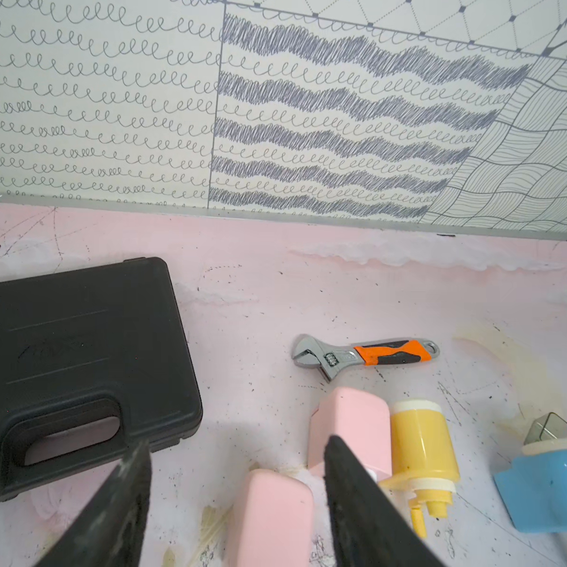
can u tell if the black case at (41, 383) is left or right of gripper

Left

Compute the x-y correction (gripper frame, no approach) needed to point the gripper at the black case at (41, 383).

17.1 cm left, then 11.6 cm down

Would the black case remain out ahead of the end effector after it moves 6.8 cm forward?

Yep

